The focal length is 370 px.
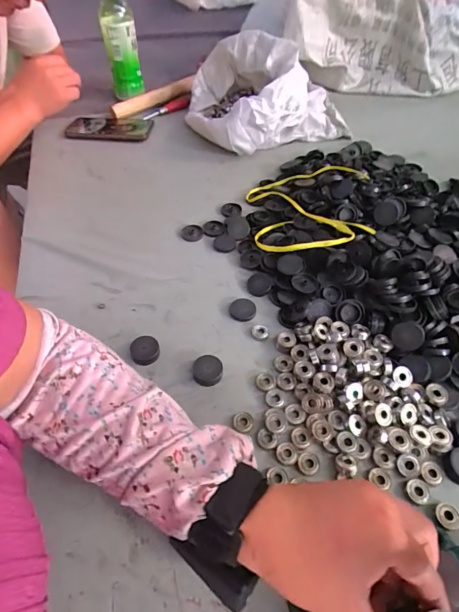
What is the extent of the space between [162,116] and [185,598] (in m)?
0.801

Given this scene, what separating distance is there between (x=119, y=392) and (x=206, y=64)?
2.468 feet

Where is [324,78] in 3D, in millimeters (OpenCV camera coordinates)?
(218, -521, 857)

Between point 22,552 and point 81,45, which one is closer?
point 22,552

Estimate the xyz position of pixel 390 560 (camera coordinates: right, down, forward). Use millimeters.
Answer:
(95, 151, 221)

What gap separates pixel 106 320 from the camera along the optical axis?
45.9 centimetres

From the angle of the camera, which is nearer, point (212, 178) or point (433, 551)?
point (433, 551)

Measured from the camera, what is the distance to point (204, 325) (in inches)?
18.15

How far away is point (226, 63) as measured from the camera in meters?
0.743

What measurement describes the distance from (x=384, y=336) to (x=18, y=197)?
106.5 centimetres

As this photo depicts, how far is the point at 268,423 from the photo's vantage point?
1.218ft

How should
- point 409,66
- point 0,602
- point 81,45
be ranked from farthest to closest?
point 81,45, point 409,66, point 0,602

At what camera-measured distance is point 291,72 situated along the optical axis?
25.57 inches

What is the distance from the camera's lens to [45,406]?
0.276 meters

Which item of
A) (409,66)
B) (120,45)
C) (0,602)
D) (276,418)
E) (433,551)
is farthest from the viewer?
(409,66)

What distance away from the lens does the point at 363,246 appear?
480 millimetres

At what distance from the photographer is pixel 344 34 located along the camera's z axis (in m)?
0.846

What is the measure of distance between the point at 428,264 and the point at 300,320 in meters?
0.171

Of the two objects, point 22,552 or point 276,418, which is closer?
point 22,552

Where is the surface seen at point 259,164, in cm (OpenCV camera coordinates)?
(5.5, -26.0, 68.7)

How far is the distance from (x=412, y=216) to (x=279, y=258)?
20.6 cm

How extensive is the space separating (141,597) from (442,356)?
0.366m

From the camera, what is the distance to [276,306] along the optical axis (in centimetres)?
48.0
